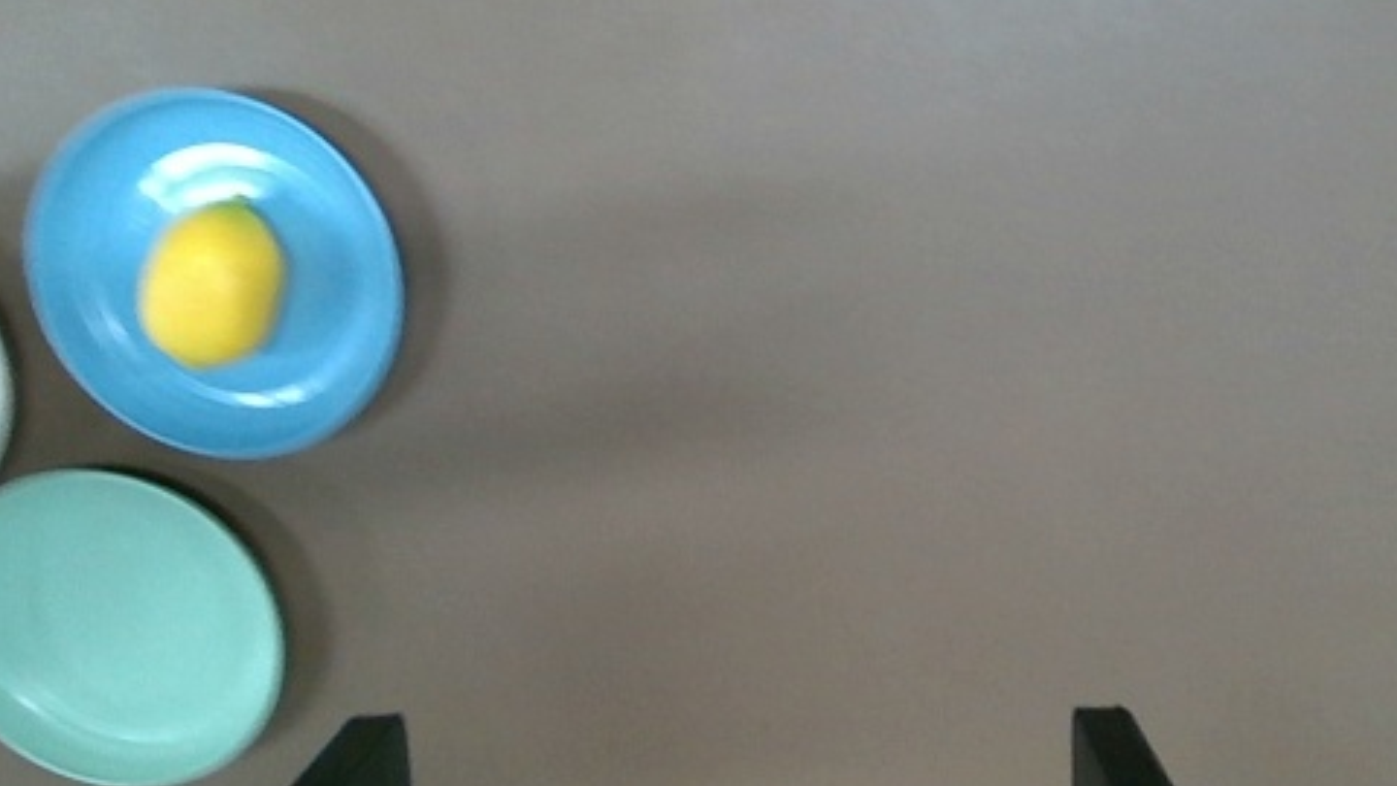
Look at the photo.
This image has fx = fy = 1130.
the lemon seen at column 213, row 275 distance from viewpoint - 548 mm.
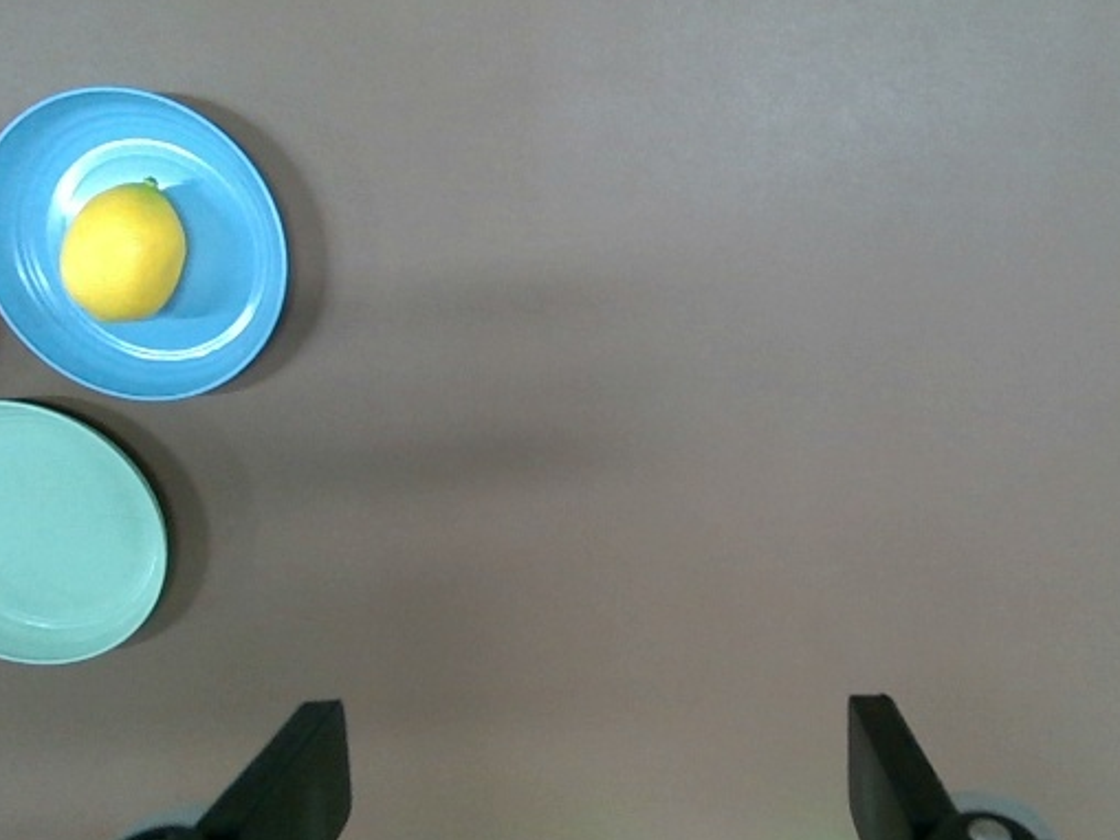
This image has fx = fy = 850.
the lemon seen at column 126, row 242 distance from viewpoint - 495 mm.
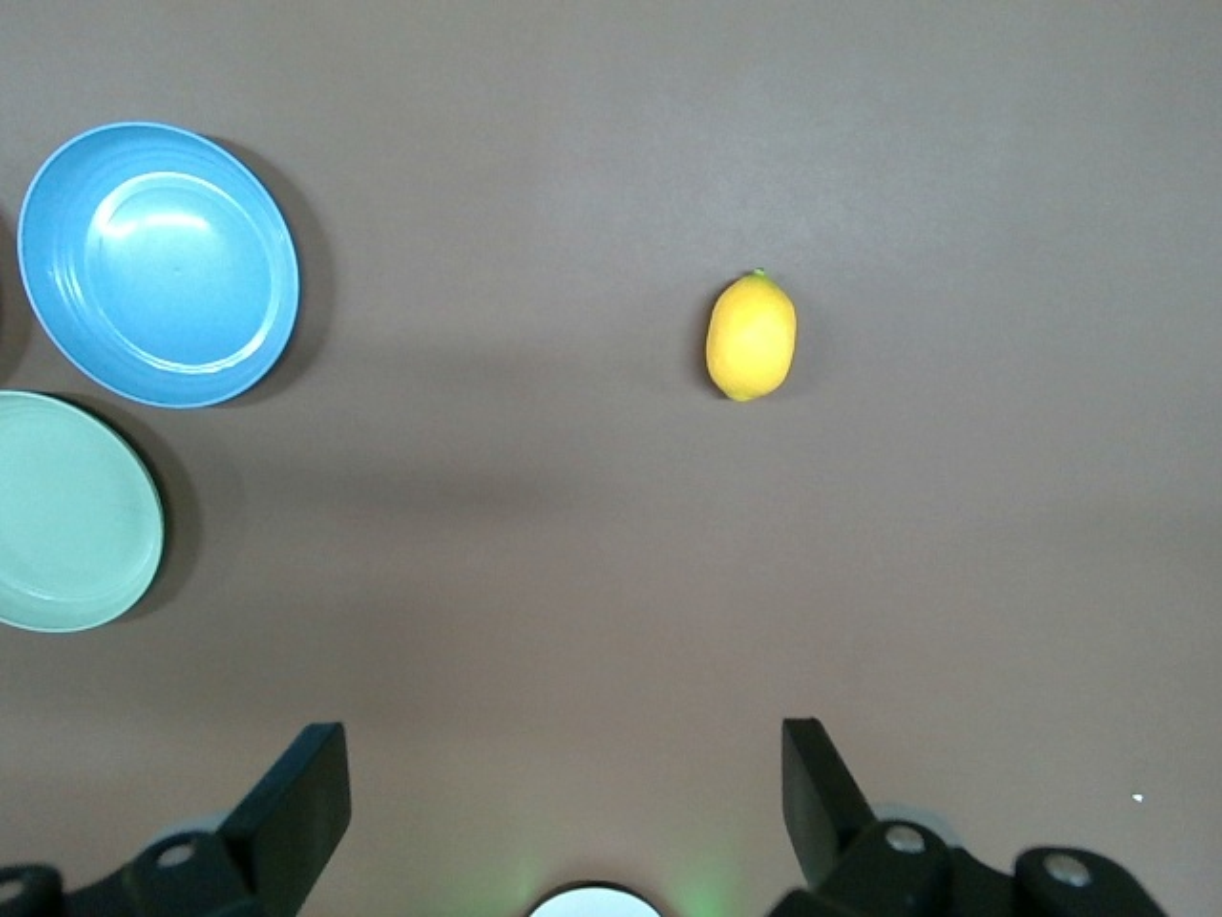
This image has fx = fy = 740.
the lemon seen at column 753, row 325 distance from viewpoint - 498 mm.
